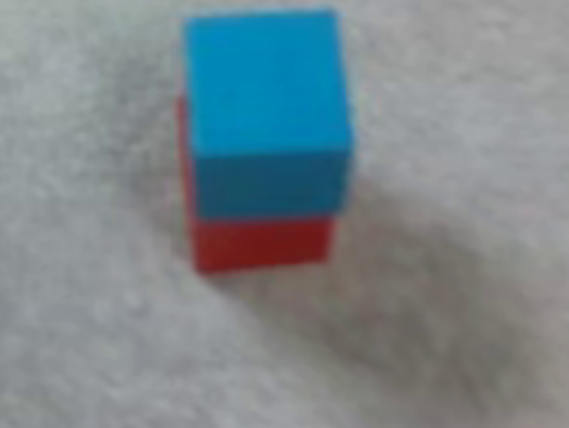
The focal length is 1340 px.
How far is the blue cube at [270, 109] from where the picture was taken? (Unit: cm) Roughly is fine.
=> I'd say 32 cm.
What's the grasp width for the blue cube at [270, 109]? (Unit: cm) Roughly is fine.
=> 4 cm
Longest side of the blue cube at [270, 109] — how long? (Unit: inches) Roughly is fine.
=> My estimate is 2 in.
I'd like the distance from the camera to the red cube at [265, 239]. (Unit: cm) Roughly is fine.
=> I'd say 36 cm.
